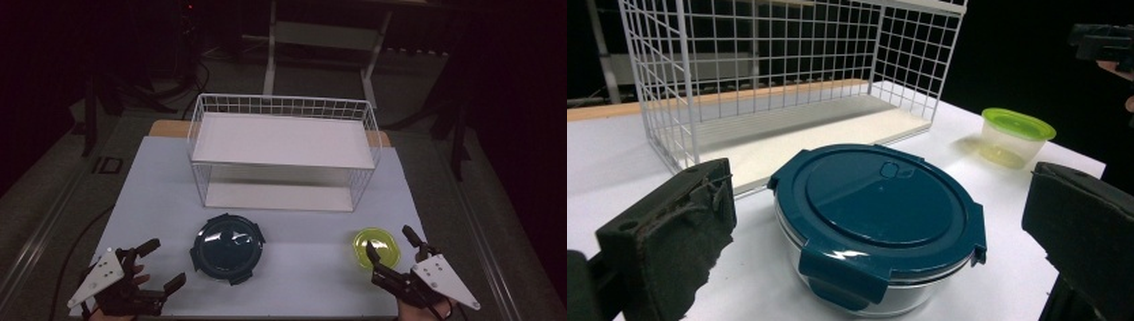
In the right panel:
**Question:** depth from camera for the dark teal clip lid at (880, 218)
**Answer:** 7.6 inches.

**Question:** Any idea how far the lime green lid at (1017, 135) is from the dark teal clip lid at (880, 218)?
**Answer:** 12.1 inches.

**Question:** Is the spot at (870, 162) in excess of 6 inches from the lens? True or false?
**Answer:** True.

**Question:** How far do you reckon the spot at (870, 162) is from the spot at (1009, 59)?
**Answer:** 36.4 inches.

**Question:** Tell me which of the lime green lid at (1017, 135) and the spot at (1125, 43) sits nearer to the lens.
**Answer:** The spot at (1125, 43).

